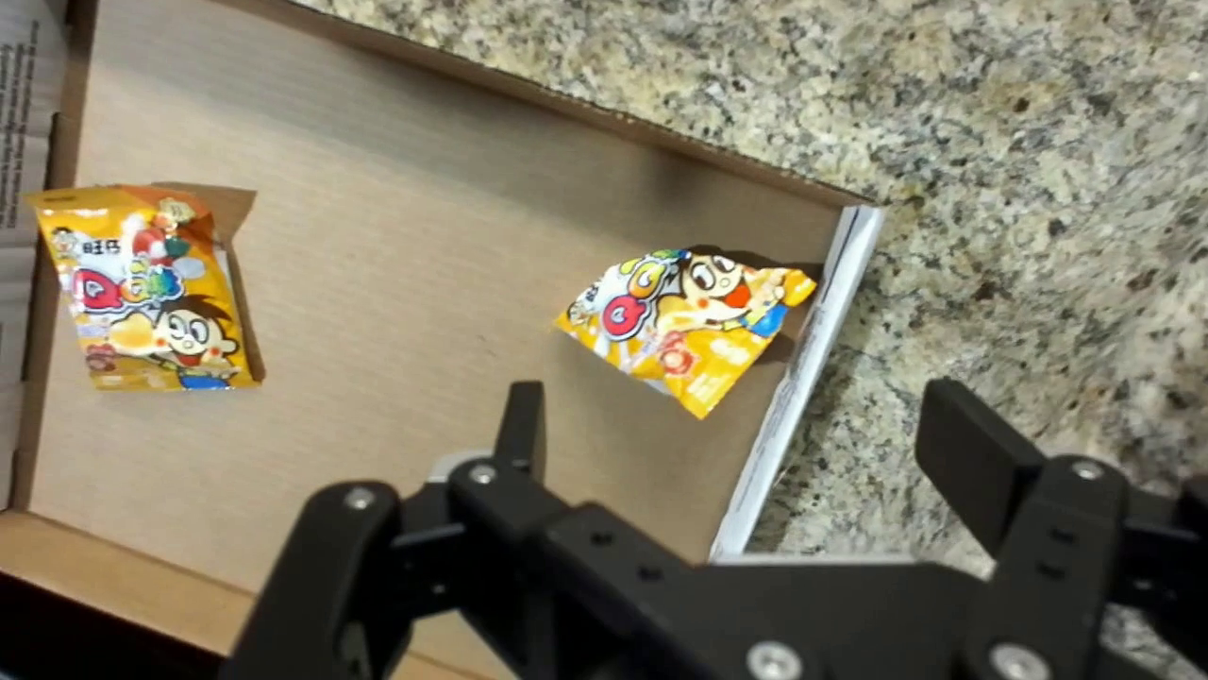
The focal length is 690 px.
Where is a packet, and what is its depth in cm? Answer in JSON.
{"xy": [677, 317], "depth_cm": 29.5}
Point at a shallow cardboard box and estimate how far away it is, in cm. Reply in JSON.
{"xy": [459, 195], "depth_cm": 34.3}
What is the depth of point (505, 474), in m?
0.115
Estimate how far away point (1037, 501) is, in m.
0.102
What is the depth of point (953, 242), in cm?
32.5
